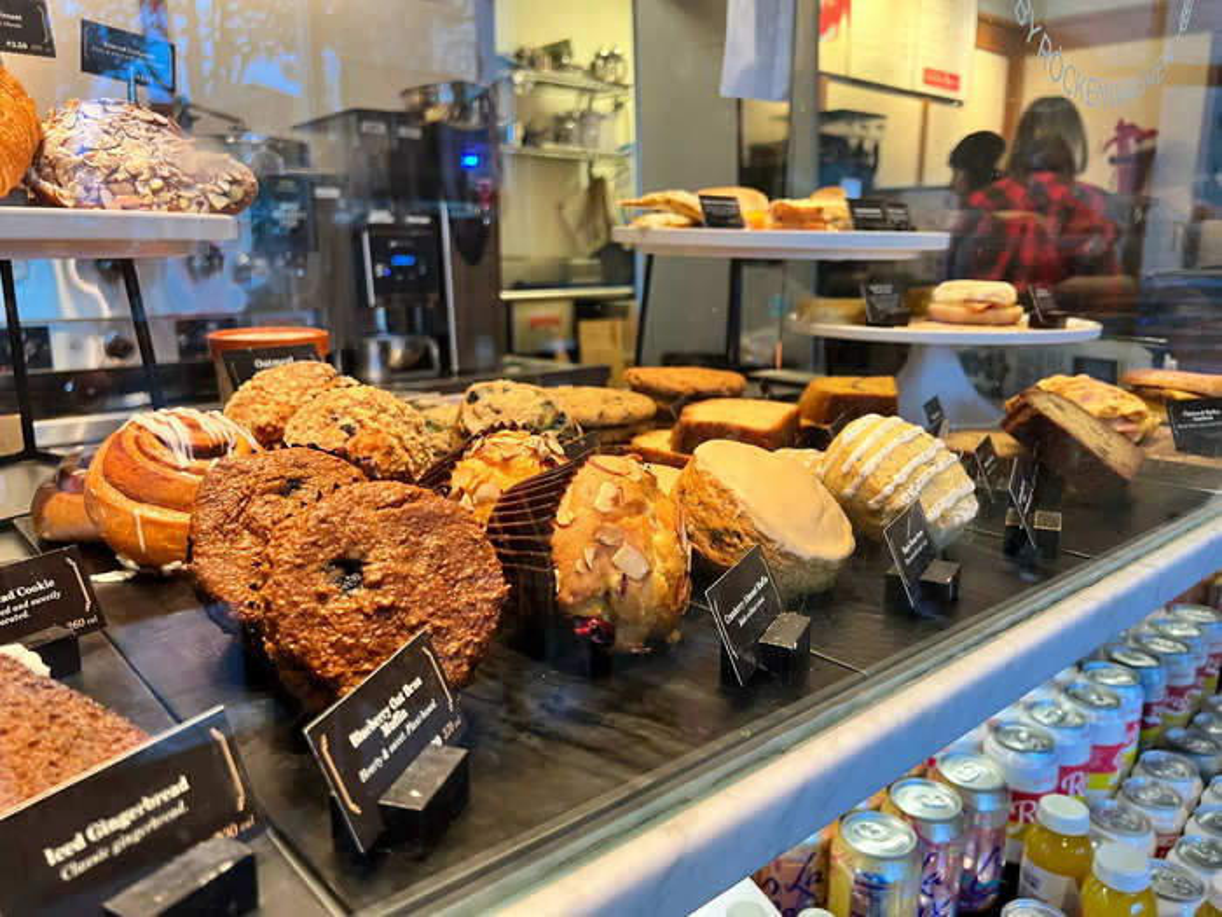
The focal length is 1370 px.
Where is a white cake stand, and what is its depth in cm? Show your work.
Position in the image: (943, 360)
Endpoints: (789, 325), (1093, 339)
Size in the image = sqrt((1093 - 789)^2 + (339 - 325)^2) = 304 px
Physical size: about 26.1 cm
Distance from the camera = focal length * physical size / size in the image = 1370 * 26.1 / 304 = 117.6 cm
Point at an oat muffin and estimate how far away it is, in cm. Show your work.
Position in the image: (377, 587)
Endpoints: (264, 622), (494, 552)
Size in the image = sqrt((494 - 264)^2 + (622 - 552)^2) = 240 px
Physical size: about 10.9 cm
Distance from the camera = focal length * physical size / size in the image = 1370 * 10.9 / 240 = 62.2 cm
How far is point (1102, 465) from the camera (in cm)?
96.8
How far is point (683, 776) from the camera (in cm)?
60.3
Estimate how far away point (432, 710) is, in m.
0.58
